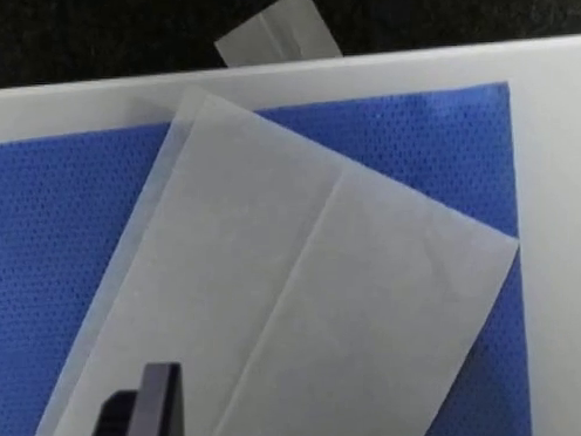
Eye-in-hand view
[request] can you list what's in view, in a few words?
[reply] blue mat, big pale sheet, small pale scrap, white surface, dark background, part of the gripper
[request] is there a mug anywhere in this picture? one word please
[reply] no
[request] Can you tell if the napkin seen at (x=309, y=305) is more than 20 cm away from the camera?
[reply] yes
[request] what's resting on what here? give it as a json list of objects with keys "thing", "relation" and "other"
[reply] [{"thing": "large creased whitish sheet", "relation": "on", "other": "blue dimpled mat"}, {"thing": "blue dimpled mat", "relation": "on", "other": "white flat surface"}]
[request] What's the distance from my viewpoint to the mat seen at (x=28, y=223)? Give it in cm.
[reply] approximately 35 cm
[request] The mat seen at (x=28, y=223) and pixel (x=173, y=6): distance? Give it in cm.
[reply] approximately 94 cm
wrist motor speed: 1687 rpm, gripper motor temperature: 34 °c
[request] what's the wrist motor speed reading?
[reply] 1687 rpm
